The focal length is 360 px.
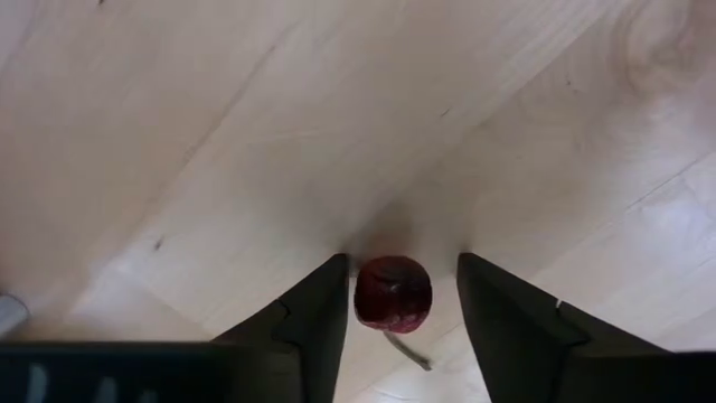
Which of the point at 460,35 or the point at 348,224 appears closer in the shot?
the point at 460,35

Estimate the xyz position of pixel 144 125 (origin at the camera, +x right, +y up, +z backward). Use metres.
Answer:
(-0.057, 0.021, -0.095)

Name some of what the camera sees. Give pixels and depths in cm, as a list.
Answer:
- red fruit [393, 293]: 9.6 cm
- thin stem [408, 353]: 12.5 cm

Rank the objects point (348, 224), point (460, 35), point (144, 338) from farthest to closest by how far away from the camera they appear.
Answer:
point (144, 338) → point (348, 224) → point (460, 35)

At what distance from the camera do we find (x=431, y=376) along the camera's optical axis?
0.13 metres

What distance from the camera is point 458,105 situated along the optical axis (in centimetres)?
9.1

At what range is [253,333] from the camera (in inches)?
2.39

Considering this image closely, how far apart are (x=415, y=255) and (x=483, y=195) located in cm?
2.7

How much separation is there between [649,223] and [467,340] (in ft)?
0.21

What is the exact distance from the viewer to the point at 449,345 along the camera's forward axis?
12.3 cm

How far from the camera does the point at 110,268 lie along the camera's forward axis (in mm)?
114

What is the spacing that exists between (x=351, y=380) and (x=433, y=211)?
0.07 m

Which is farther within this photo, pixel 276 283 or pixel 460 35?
pixel 276 283

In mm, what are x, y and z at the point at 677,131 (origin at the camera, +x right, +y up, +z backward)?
(81, 19, -91)

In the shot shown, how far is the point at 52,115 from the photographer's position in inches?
3.71

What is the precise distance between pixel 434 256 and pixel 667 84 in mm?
72

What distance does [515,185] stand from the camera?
0.10 meters

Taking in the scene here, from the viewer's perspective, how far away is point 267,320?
0.07 meters
